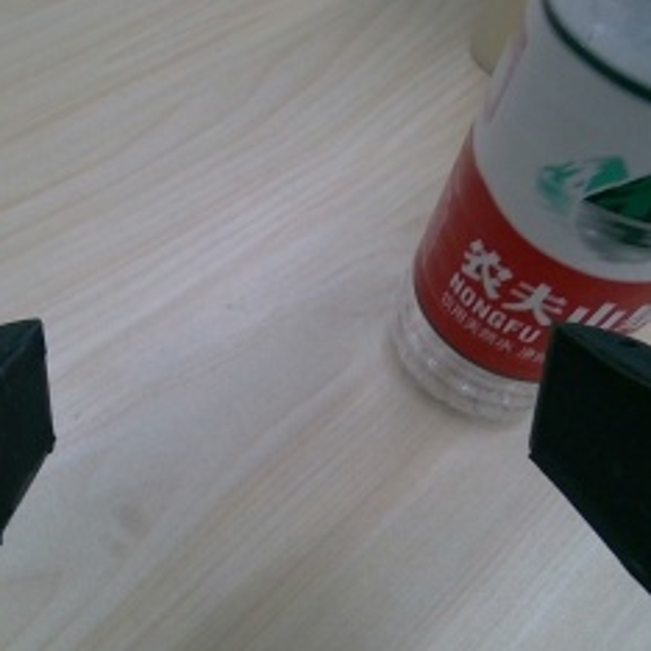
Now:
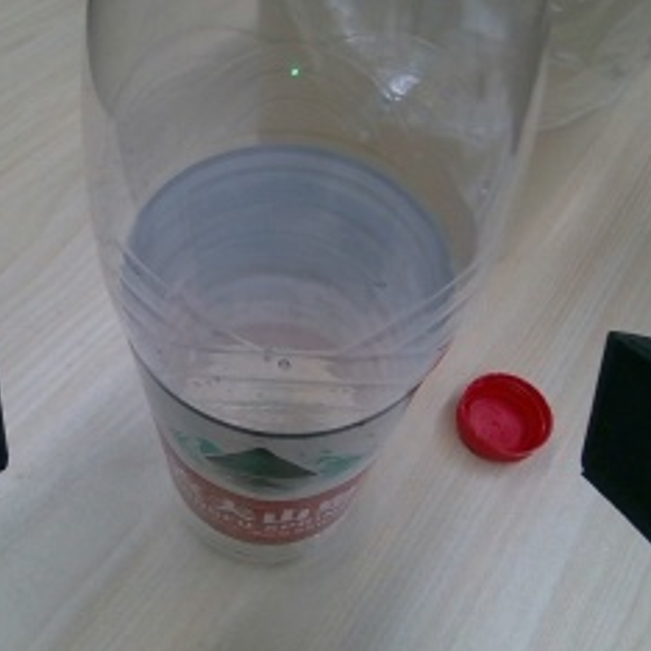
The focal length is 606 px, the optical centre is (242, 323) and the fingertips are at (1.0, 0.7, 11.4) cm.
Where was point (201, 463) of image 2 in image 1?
[563, 215]
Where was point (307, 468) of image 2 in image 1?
out of view
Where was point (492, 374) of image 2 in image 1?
out of view
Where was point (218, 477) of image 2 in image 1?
[571, 237]
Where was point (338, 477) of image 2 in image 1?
out of view
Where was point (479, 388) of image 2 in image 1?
out of view
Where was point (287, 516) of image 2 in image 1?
[598, 317]
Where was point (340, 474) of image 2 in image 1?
out of view
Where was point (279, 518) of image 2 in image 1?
[585, 321]
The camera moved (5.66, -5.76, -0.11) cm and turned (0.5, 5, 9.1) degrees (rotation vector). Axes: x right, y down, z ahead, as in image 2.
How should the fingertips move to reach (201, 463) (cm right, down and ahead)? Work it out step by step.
In image 1: (563, 215)
Lens distortion: small
Without the rotation = (563, 215) rotated by (-0.5, -5, -9.1) degrees = (478, 181)
Shift in y = 181 - 463 = -282 px
Pixels from centre = 181 - 323 = -142 px
Depth = (focal length * move down - pixels from centre * move ahead) / shift = (606 * (-5.76) - (-142) * (-0.11)) / (-282) = (-3490.56 - 15.62) / (-282) = -3506.18 / (-282) = 12.4 cm
Right of the camera = (x - centre x) * depth / focal length = (201 - 242) * 12.4 / 606 = -0.8 cm
Down from the camera = (y - centre y) * depth / focal length = (463 - 323) * 12.4 / 606 = 2.9 cm
From the fingertips = (right, down, depth) - fingertips = (-0.8, 2.9, 12.4) - (1.0, 0.7, 11.4) = (-1.8, 2.2, 1.0) cm
If I closed now, would that point be between the fingertips? no
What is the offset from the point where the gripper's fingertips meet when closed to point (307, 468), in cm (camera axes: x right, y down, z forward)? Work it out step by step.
In image 1: out of view, so can't triangulate
Depth ~ 11.3 cm
Right of the camera = (x - centre x) * depth / focal length = (307 - 242) * 11.3 / 606 = 1.2 cm
Down from the camera = (y - centre y) * depth / focal length = (468 - 323) * 11.3 / 606 = 2.7 cm
From the fingertips = (right, down, depth) - fingertips = (1.2, 2.7, 11.3) - (1.0, 0.7, 11.4) = (0.2, 2.0, -0.1) cm
If I closed now, would that point be between the fingertips? no
